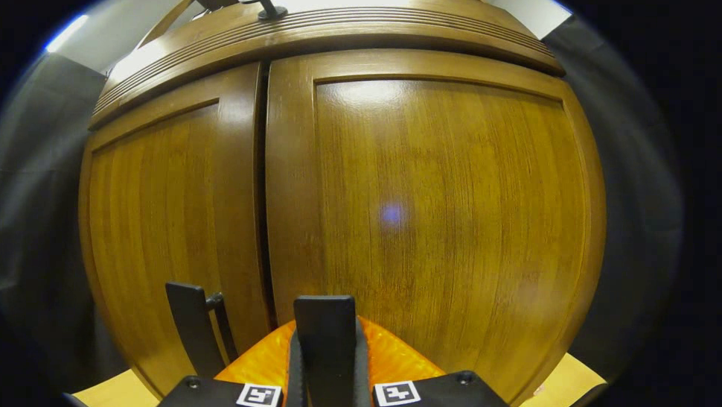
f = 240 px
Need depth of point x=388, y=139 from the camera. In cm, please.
About 14.3 centimeters

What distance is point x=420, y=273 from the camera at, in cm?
About 14.0 centimeters

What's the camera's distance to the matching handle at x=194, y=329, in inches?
About 4.0 inches

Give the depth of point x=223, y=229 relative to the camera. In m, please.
About 0.135 meters

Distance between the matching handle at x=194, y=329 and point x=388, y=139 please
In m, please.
About 0.183 meters

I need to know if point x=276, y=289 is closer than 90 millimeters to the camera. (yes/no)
No

